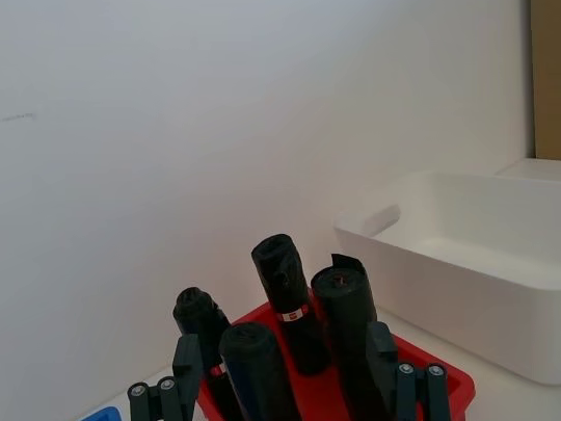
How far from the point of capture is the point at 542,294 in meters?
0.322

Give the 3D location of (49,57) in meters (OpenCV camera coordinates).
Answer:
(-0.236, -0.156, 0.407)

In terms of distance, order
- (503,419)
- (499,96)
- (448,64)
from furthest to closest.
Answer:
(499,96), (448,64), (503,419)

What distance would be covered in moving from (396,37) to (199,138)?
0.352m

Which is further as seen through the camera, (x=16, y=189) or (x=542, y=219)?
(x=542, y=219)

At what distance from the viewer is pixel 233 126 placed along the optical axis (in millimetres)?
522

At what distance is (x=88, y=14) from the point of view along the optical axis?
0.418 meters

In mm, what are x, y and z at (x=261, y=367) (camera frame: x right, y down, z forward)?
(-13, 104, 271)

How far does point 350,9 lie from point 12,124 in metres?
0.456

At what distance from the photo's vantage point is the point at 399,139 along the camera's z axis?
67.3cm

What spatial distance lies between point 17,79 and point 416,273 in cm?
45.0

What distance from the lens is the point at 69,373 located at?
0.470m

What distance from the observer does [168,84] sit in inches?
18.61

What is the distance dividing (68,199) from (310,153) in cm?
32.1

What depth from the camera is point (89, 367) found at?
482 millimetres

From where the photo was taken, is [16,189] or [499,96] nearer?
[16,189]

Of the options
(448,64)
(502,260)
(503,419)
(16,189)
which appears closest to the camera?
(503,419)

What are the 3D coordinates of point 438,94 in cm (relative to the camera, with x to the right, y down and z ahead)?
(26.8, -19.7, 69.8)

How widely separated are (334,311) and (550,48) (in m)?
0.718

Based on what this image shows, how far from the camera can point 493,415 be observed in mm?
359

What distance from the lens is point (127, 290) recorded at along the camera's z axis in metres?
0.489

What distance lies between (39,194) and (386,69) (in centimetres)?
50.9

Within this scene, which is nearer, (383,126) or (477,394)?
(477,394)
